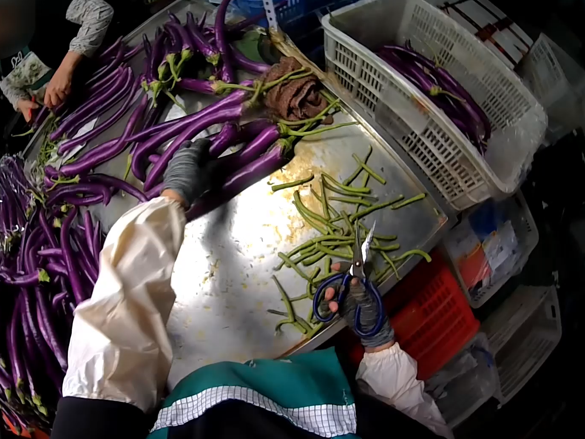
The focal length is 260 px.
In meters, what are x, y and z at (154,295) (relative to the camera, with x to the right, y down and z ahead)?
(-0.163, 0.091, 0.269)

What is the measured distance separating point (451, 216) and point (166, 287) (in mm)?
1076

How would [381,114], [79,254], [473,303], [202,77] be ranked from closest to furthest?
1. [79,254]
2. [202,77]
3. [381,114]
4. [473,303]

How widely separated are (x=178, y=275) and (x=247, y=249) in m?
0.16

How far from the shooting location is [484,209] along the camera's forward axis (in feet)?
3.02

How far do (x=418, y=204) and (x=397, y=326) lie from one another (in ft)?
1.27

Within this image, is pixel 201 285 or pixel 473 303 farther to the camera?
pixel 473 303

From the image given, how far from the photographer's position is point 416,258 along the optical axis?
44.0 cm

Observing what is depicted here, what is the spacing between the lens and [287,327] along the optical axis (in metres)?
0.44

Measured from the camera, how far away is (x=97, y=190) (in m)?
0.49

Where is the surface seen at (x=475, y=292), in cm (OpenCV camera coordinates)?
(83.7, 31.2, 93.6)

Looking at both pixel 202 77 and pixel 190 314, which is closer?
pixel 190 314

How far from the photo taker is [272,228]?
0.48m

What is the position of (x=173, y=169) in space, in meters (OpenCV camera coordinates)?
(-0.182, -0.079, 0.371)

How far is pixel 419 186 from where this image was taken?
469 millimetres

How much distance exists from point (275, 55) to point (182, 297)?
56.1cm

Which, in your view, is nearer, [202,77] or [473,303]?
[202,77]

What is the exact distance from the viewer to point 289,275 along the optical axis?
464 mm

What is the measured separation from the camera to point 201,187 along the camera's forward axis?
394mm

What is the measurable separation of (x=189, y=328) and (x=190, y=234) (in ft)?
0.63

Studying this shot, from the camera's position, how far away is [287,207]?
48.9 centimetres

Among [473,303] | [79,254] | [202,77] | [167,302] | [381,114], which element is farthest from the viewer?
[473,303]

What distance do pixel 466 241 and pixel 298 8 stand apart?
107.3 centimetres
